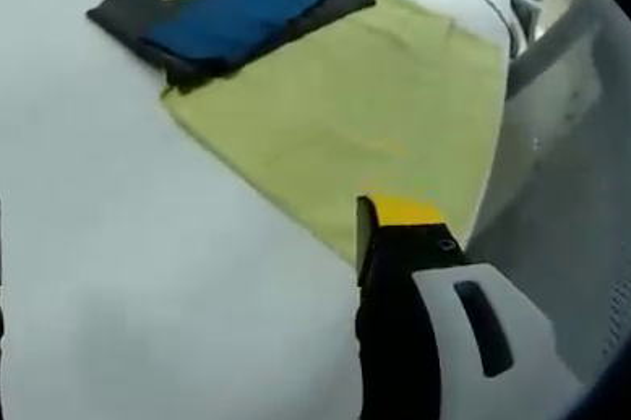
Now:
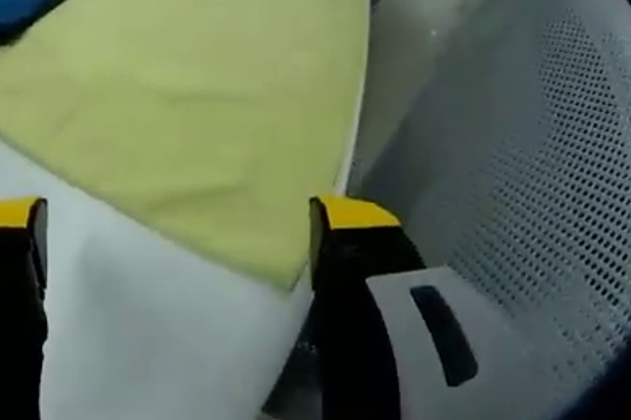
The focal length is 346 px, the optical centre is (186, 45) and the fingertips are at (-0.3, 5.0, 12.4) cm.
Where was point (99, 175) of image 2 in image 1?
[302, 205]
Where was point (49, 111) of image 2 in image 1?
[263, 144]
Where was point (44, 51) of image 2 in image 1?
[257, 91]
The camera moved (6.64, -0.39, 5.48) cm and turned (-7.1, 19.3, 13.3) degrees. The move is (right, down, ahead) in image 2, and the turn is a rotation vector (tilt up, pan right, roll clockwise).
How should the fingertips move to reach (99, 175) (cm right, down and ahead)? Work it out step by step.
Match in image 1: (302, 205)
Lens distortion: too large to triangulate
Depth by eye ~ 16.5 cm
Right of the camera ~ -4.5 cm
Down from the camera ~ 6.7 cm
Offset = (right, down, depth) - fingertips = (-4.5, 6.7, 16.5) - (-0.3, 5.0, 12.4) = (-4.2, 1.7, 4.1) cm
Is that point where the fingertips would close? no
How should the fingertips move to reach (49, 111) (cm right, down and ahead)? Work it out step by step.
Match in image 1: (263, 144)
Lens distortion: too large to triangulate
Depth by eye ~ 19.1 cm
Right of the camera ~ -8.2 cm
Down from the camera ~ 3.9 cm
Offset = (right, down, depth) - fingertips = (-8.2, 3.9, 19.1) - (-0.3, 5.0, 12.4) = (-7.9, -1.1, 6.7) cm
Is that point where the fingertips would close? no
